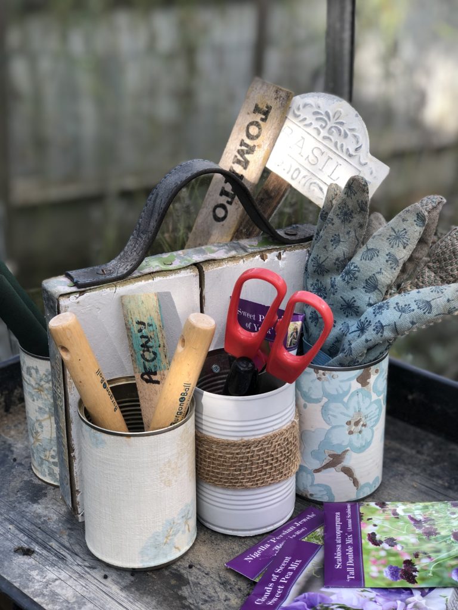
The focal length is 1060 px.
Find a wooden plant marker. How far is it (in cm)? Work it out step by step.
Position in the image: (242, 161)
Edge pixels: (201, 245), (276, 85)
Apparent span = √((276 - 201)² + (245 - 85)²) = 177 px
Real span ≈ 13.8 cm
Distance = focal length · real span / apparent span = 1060 · 13.8 / 177 = 82.6 cm
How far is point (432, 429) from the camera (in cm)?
89.4
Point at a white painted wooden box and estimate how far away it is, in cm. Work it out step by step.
Position in the image: (177, 304)
Edge pixels: (55, 401), (262, 235)
Apparent span = √((262 - 55)² + (401 - 235)²) = 265 px
Real span ≈ 19.1 cm
Distance = focal length · real span / apparent span = 1060 · 19.1 / 265 = 76.4 cm
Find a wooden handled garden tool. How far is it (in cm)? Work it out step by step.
Position in the image: (86, 372)
Edge pixels: (58, 314), (115, 430)
Apparent span = √((115 - 58)² + (430 - 314)²) = 129 px
Real span ≈ 8.4 cm
Distance = focal length · real span / apparent span = 1060 · 8.4 / 129 = 69.0 cm
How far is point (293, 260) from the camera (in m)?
0.826
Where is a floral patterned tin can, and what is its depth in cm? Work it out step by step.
Position in the image: (138, 486)
Edge pixels: (129, 377), (144, 569)
Apparent span = √((144 - 129)² + (569 - 377)²) = 193 px
Real span ≈ 12.9 cm
Distance = focal length · real span / apparent span = 1060 · 12.9 / 193 = 70.8 cm
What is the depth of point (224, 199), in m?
0.826
